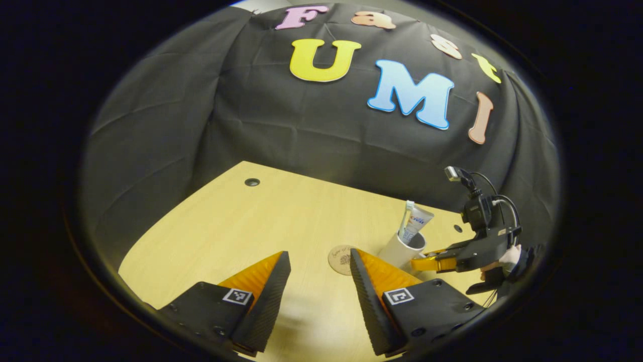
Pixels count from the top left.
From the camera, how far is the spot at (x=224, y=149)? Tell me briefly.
Maybe 101.1 centimetres.
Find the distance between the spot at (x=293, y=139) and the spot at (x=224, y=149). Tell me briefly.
Just about 57.7 centimetres.
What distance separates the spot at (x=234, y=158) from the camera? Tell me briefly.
Close to 102.3 centimetres.
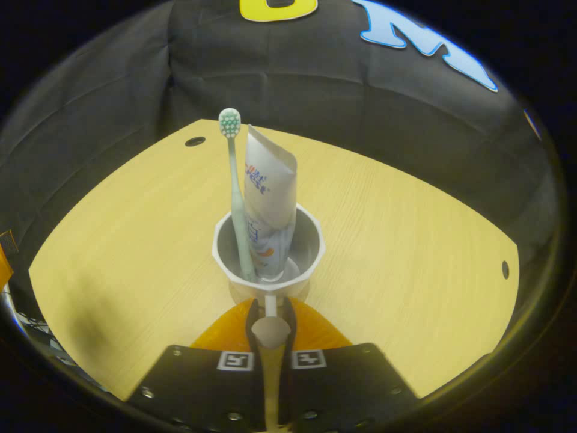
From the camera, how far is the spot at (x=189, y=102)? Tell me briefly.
Maybe 64.3 centimetres.
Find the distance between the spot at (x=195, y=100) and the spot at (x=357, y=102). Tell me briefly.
Just about 63.9 centimetres.
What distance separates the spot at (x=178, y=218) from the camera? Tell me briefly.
Close to 26.3 centimetres.
